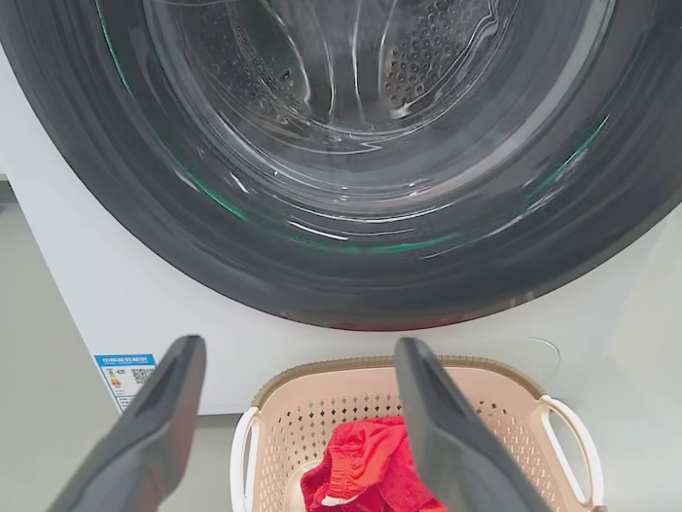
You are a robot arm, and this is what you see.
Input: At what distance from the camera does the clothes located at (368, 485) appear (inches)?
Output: 14.6 in.
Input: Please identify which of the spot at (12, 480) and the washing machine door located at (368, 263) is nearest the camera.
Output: The washing machine door located at (368, 263).
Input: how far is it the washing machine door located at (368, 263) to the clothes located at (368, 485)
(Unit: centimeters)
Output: 18.2 cm.
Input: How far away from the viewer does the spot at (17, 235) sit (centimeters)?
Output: 99.0 cm.
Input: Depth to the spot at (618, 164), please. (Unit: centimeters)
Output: 36.3 cm.
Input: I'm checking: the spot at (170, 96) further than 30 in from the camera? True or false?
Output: False.
